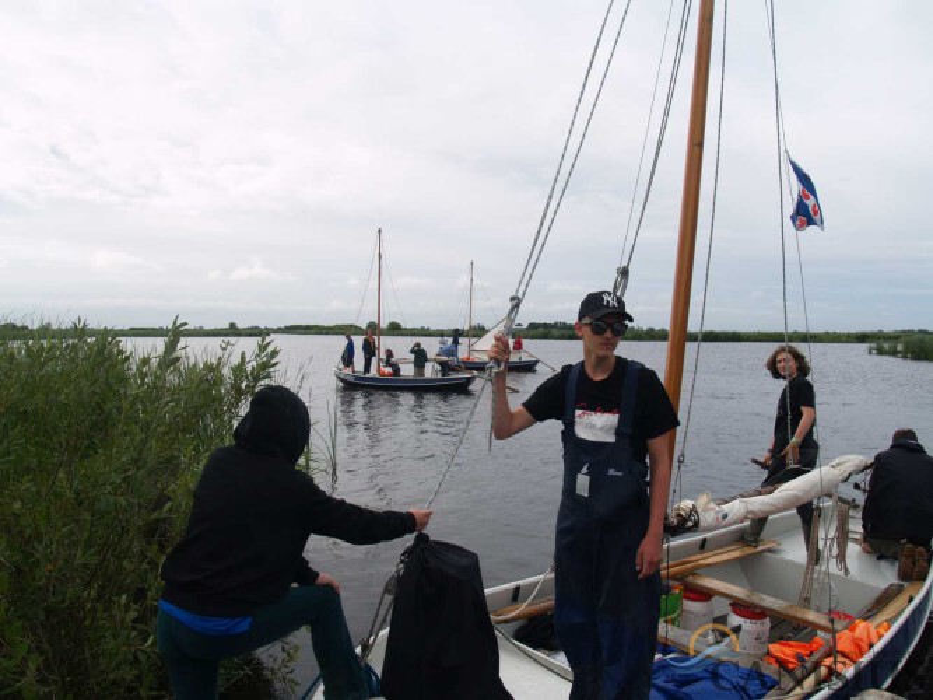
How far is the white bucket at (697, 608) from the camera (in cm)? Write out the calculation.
Edge pixels: (692, 589), (692, 631)
Real size ≈ 35.8 cm
Size in the image = 631 - 589 = 42 px
Focal length ≈ 690 px
Depth = focal length * real size / size in the image = 690 * 35.8 / 42 = 588.1 cm
